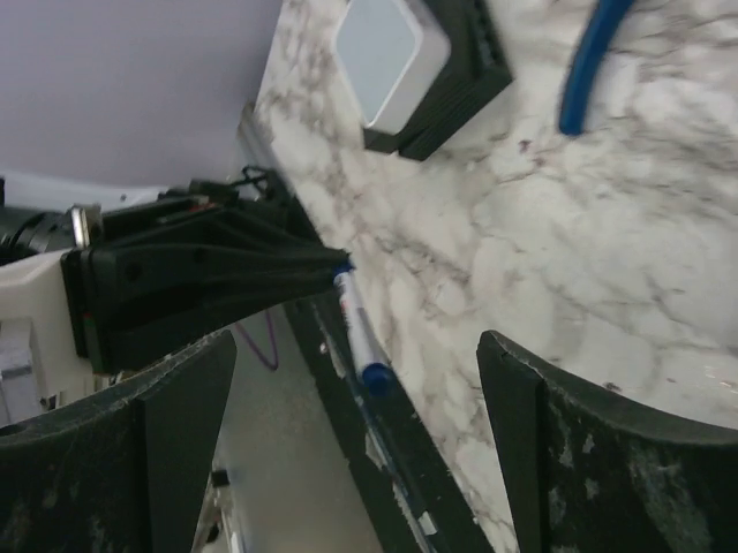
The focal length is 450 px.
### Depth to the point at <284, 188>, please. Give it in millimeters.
About 596 mm.

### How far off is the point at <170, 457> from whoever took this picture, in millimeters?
About 104 mm.

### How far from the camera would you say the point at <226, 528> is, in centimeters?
About 75.7 cm.

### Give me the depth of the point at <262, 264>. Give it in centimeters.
About 23.3 cm.

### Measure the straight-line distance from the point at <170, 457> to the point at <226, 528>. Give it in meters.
About 0.781 m.

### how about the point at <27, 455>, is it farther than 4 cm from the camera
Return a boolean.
True

